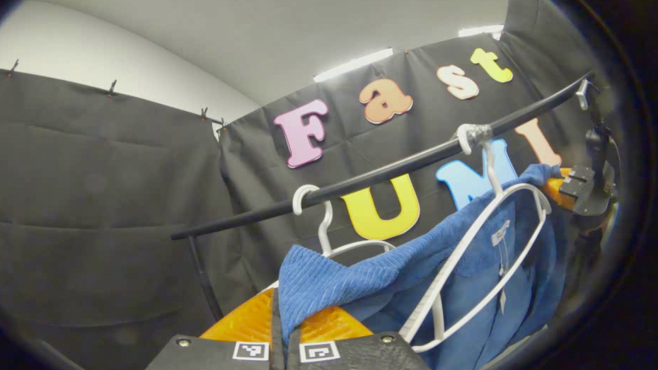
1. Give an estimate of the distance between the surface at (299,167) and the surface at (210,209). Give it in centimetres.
It comes to 47.9 centimetres.
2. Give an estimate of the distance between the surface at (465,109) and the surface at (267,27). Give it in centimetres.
It comes to 202.8 centimetres.
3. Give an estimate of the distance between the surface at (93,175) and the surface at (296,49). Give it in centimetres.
It comes to 243.4 centimetres.
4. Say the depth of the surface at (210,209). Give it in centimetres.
Roughly 94.0 centimetres.
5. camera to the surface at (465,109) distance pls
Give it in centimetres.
80.6 centimetres from the camera.
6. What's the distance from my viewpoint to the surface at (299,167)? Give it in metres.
The surface at (299,167) sits about 1.039 metres away.
